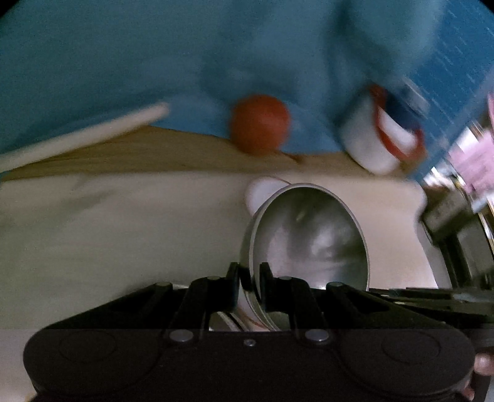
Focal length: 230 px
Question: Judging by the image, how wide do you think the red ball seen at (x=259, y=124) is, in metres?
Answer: 0.068 m.

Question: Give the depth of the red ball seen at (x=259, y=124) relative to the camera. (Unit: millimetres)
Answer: 240 mm.

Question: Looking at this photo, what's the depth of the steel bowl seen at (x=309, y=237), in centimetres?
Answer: 19.5 cm.

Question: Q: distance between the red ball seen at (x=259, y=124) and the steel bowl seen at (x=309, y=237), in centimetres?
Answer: 13.3 cm.

